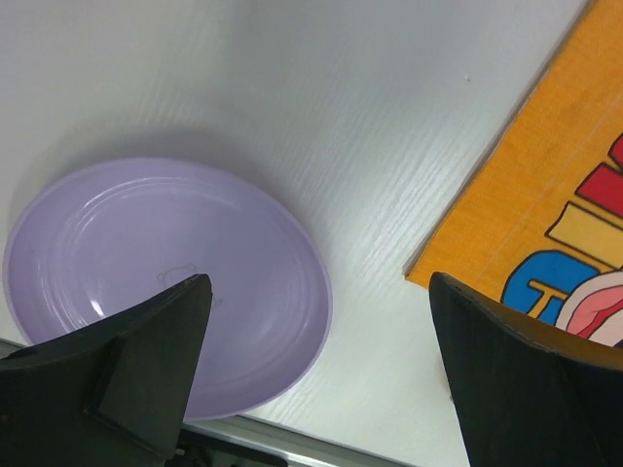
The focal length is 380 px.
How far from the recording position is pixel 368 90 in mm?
212

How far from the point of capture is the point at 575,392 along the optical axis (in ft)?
0.211

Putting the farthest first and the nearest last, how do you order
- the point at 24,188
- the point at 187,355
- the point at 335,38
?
the point at 24,188, the point at 335,38, the point at 187,355

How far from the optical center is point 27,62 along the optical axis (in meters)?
0.198

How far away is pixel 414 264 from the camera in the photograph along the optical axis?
0.864 ft

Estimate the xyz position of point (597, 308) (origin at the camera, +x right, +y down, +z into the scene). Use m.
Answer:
(0.214, 0.057, 0.286)

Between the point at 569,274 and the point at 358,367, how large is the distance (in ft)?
0.560

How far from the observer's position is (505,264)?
0.867 ft

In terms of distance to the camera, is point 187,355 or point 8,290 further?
point 8,290

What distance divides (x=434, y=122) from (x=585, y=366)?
18.3 centimetres

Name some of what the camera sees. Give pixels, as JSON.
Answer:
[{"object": "plate", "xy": [164, 282]}]

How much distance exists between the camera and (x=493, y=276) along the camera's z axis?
26.8cm

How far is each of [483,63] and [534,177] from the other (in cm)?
8.0

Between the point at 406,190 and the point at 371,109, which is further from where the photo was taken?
the point at 406,190

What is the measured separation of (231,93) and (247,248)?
0.316ft

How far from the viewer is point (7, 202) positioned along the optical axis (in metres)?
0.230

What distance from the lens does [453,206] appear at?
0.800 feet

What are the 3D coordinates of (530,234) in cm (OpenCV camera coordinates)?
(14.4, 0.1, 25.5)
